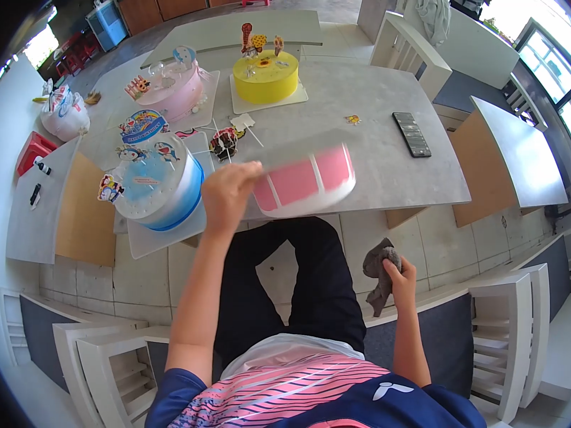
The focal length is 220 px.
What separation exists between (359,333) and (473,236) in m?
1.030

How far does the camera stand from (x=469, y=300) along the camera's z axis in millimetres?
563

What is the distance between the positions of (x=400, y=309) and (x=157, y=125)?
612 mm

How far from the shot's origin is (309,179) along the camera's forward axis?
0.985 feet

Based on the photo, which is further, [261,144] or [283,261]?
[283,261]

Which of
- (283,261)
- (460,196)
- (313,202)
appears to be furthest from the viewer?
(283,261)

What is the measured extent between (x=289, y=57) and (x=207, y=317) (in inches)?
25.49

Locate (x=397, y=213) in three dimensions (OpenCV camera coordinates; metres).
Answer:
(0.513, -0.003, 0.917)

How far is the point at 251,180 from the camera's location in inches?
11.25

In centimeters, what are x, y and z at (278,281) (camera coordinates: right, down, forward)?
(-3.3, 28.2, 89.5)

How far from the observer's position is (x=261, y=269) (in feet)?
2.945

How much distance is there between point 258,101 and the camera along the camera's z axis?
0.550 metres

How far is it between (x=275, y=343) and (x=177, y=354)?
0.213m

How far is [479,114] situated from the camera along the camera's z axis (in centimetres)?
60.4

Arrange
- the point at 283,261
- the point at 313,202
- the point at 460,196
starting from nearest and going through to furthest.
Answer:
the point at 313,202, the point at 460,196, the point at 283,261

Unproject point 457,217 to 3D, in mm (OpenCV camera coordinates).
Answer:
(905, 13, 897)

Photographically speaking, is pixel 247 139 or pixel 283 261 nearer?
pixel 247 139

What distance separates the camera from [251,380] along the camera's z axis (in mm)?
213

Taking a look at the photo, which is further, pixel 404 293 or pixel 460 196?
pixel 460 196

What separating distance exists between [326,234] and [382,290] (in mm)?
283

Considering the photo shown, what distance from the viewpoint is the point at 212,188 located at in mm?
274

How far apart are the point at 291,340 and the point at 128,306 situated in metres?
0.968

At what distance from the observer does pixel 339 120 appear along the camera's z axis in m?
0.534
